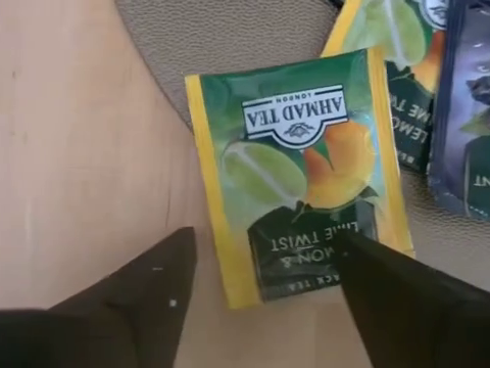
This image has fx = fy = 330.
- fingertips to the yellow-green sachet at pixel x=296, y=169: 2.6 centimeters
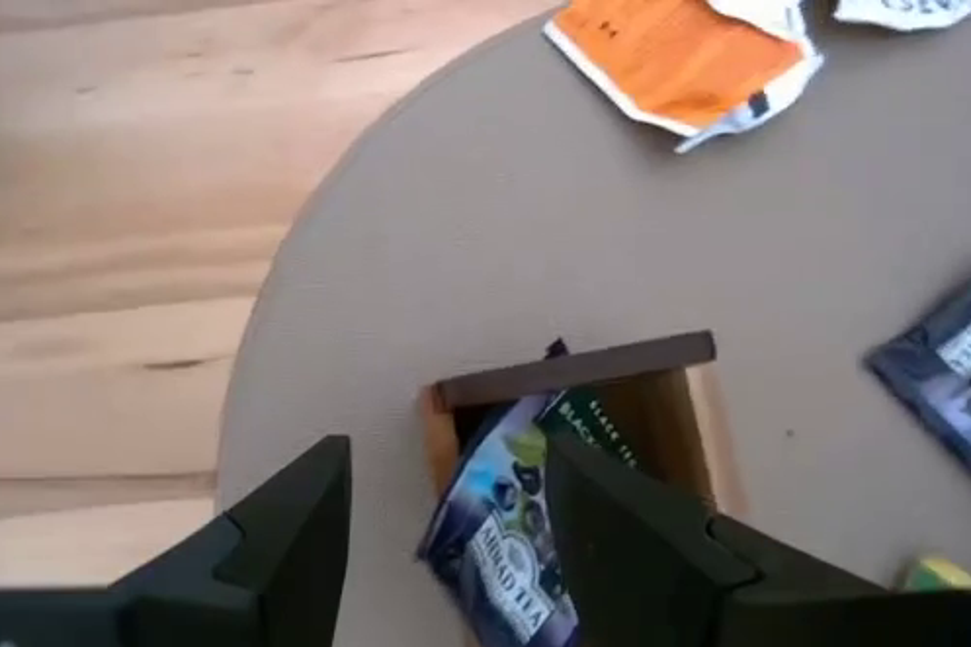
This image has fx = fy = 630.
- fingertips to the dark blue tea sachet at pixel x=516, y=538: 5.1 centimeters
